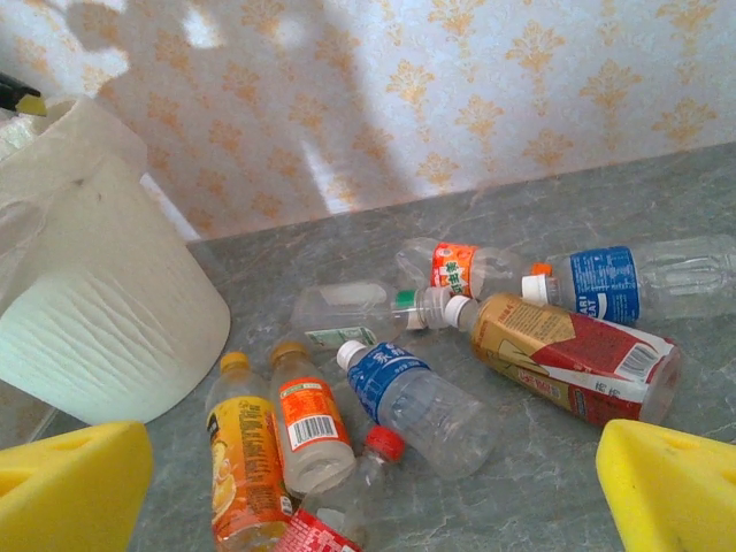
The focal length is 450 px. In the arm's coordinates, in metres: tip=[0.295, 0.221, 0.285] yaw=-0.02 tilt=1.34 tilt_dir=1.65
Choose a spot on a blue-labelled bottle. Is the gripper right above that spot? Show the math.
Blue-labelled bottle: at (420, 397)
Going straight down, the gripper lands: below the picture
Offset right in the picture ~ -0.045 m
Offset up in the picture ~ 0.149 m
Picture right, in the arm's axes = (cos(yaw), sin(yaw)) = (cos(-0.02), sin(-0.02)) = (1.000, -0.020)
Picture up, in the arm's axes = (-sin(yaw), cos(yaw)) = (0.020, 1.000)
Move = offset right * picture right + offset up * picture up = -0.045 * (1.000, -0.020) + 0.149 * (0.020, 1.000) = (-0.042, 0.150) m
Target = tip + move = (0.295, 0.221) + (-0.042, 0.150) = (0.253, 0.371) m
Length of the move = sqrt((-0.042)**2 + 0.150**2) = 0.156 m
Lined up (within 0.02 m)? 0.156 >= 0.02, so no
